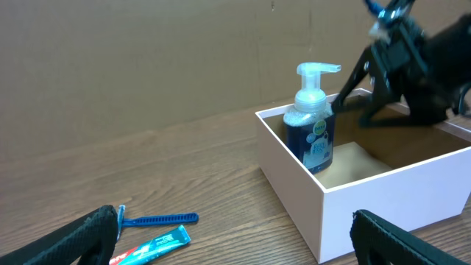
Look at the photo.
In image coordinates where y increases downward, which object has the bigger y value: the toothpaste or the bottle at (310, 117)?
the toothpaste
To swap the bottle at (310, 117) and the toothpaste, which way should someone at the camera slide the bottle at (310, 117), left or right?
left
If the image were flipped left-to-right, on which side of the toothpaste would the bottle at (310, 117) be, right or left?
left
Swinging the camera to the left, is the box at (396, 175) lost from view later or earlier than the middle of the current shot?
earlier
